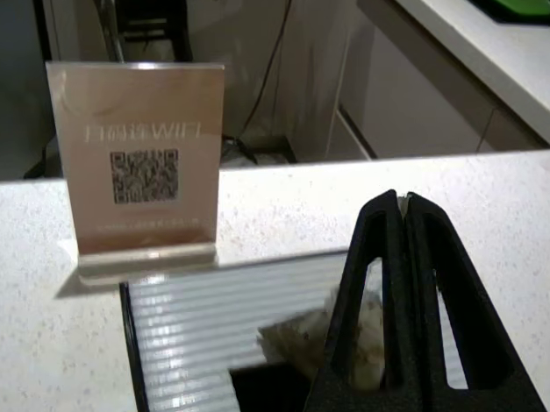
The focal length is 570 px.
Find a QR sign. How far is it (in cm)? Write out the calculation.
Location: (143, 170)
Endpoints: (113, 178), (178, 174)
Size in pixels = sqrt((178 - 113)^2 + (178 - 174)^2) = 65 px
Real size: about 4.3 cm
Depth = focal length * real size / size in pixels = 570 * 4.3 / 65 = 37.7 cm
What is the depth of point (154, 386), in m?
0.19
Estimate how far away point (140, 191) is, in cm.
39.8
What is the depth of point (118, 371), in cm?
36.0
